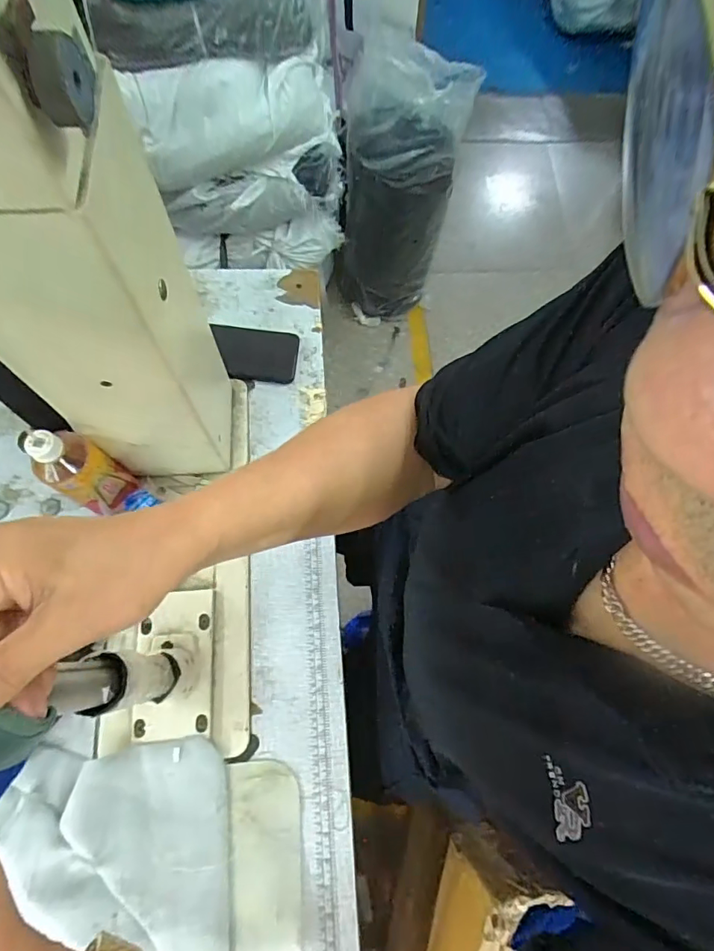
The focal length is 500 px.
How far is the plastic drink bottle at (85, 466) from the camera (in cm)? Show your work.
Edge pixels: (22, 433), (125, 498)
Actual size ≈ 14.6 cm
Size in the image = sqrt((125 - 22)^2 + (498 - 433)^2) = 122 px
Depth = focal length * actual size / size in the image = 500 * 14.6 / 122 = 59.8 cm
